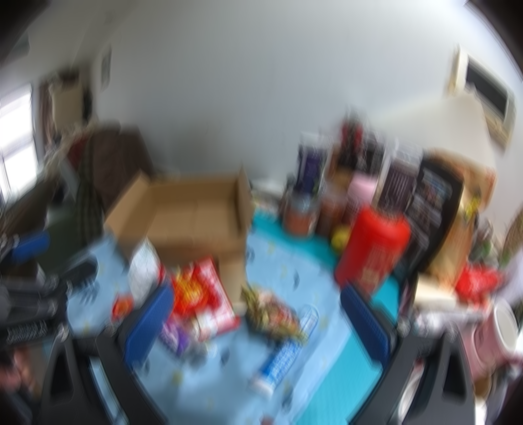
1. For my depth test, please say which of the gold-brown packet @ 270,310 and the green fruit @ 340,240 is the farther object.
green fruit
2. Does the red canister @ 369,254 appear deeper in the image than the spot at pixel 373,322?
yes
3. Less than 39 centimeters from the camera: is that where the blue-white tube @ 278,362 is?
yes
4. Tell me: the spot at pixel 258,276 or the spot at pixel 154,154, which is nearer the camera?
spot at pixel 258,276
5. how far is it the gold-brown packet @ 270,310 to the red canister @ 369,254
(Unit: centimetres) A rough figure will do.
17
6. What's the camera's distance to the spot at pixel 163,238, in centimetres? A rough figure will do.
42
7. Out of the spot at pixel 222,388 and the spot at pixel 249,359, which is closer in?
spot at pixel 222,388
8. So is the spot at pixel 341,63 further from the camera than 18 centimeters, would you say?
yes
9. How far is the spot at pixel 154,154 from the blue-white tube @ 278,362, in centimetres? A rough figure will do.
121
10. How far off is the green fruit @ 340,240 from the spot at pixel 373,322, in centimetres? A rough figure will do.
37
